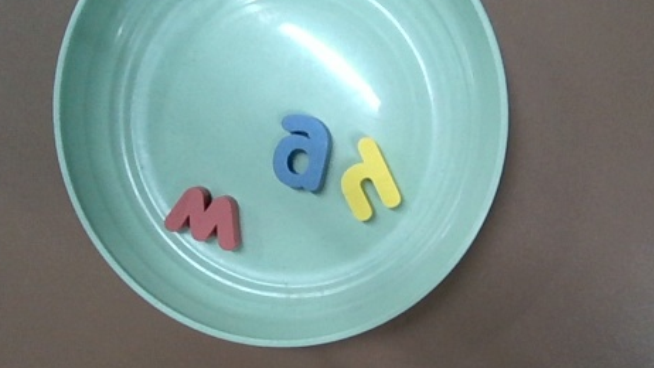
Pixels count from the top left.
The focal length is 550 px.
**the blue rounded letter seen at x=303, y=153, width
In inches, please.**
1.0 inches.

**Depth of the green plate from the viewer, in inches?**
9.8 inches.

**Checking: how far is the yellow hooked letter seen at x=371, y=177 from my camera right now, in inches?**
9.8 inches.

